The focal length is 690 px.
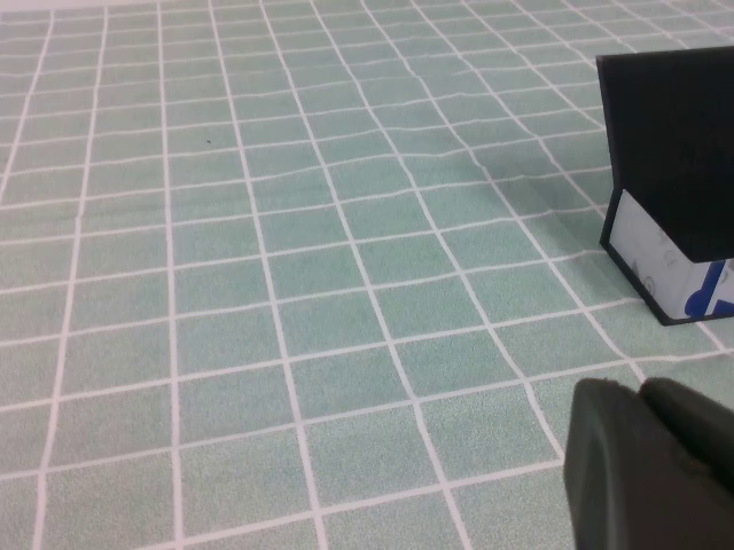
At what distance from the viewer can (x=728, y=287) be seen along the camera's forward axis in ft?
1.00

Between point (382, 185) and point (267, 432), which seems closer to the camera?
point (267, 432)

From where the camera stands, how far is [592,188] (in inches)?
15.66

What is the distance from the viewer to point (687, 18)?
60.3 centimetres

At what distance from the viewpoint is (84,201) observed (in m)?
0.40

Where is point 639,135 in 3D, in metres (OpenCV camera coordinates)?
(0.132, -0.072, 0.333)

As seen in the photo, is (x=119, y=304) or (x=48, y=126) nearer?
(x=119, y=304)

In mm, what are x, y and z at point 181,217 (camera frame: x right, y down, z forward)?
(-100, -38, 385)

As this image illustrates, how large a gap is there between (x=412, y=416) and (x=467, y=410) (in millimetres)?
22

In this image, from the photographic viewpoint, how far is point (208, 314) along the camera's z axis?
32.2cm

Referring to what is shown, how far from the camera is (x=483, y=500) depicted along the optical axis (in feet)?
0.80

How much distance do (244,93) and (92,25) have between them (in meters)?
0.21

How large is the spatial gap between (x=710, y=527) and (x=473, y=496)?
0.18 m

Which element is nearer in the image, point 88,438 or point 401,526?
point 401,526

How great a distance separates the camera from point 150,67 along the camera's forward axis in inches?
21.61

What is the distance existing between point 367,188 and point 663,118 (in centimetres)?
15.9

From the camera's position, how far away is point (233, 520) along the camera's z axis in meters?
0.24
